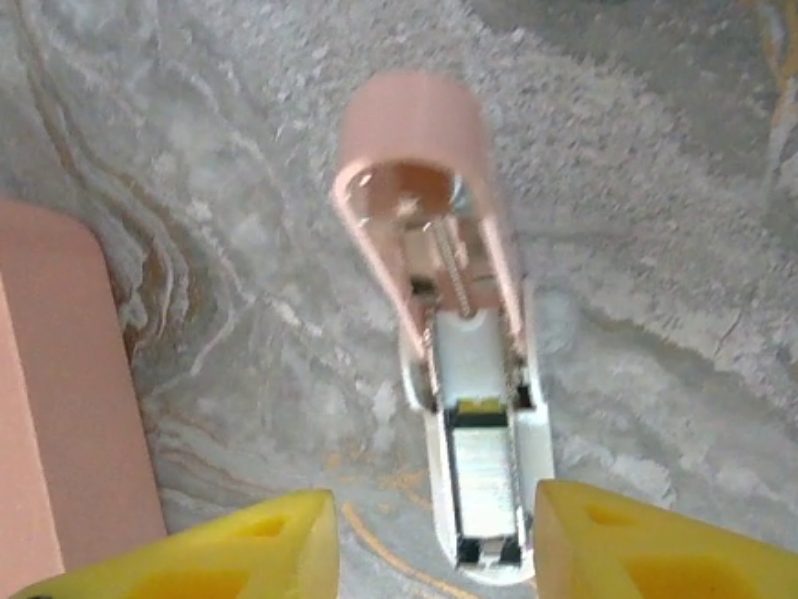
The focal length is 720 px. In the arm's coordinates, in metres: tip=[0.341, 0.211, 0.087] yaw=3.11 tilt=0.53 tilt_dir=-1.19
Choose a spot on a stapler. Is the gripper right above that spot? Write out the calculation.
Stapler: at (472, 431)
Going straight down, the gripper lands at: (492, 433)
Gap right in the image ≈ -0.005 m
Gap up in the image ≈ 0.001 m
Image right, in the arm's axes = (cos(yaw), sin(yaw)) = (cos(3.11), sin(3.11)) = (-1.000, 0.032)
Image up, in the arm's axes = (-sin(yaw), cos(yaw)) = (-0.032, -1.000)
Move = gap right * image right + gap up * image up = -0.005 * (-1.000, 0.032) + 0.001 * (-0.032, -1.000) = (0.005, -0.001) m
New position = tip + move = (0.341, 0.211) + (0.005, -0.001) = (0.346, 0.210) m
Length of the move = sqrt(0.005^2 + (-0.001)^2) = 0.005 m
Lined up (within 0.02 m)? 0.005 < 0.02, so yes
